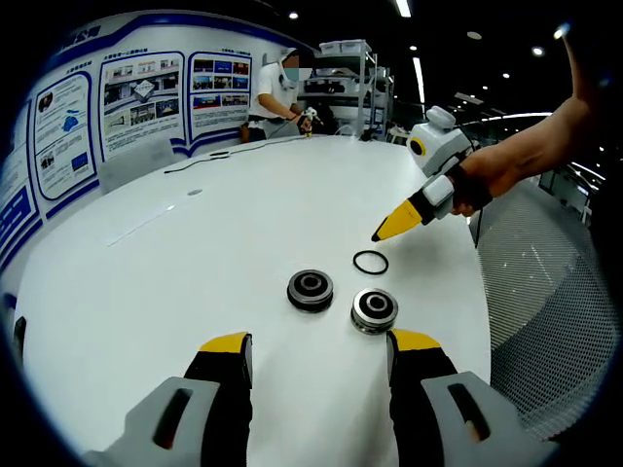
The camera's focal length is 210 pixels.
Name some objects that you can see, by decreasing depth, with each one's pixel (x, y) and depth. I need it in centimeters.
round metal bearing: [308, 290], 18.1 cm
black rubber ring: [312, 307], 17.9 cm
round metal bearing: [374, 310], 16.2 cm

